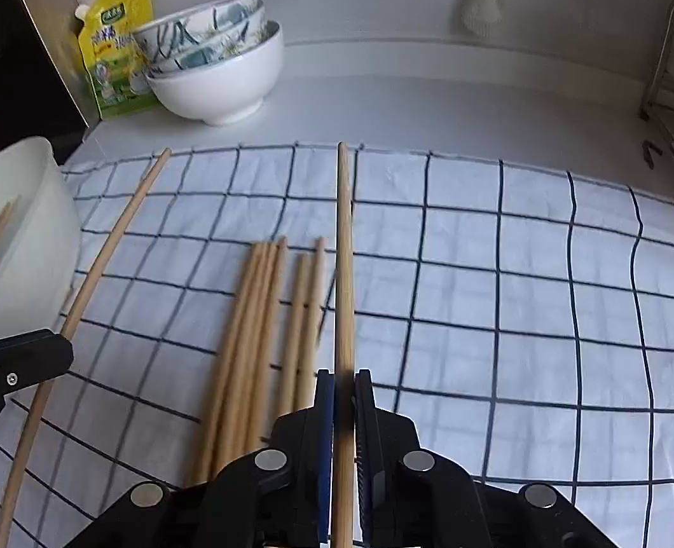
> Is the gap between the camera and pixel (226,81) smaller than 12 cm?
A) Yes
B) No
B
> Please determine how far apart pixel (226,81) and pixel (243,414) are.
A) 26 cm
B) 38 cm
A
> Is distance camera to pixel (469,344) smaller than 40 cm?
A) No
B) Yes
B
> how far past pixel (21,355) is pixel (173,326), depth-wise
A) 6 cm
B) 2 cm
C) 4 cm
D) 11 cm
D
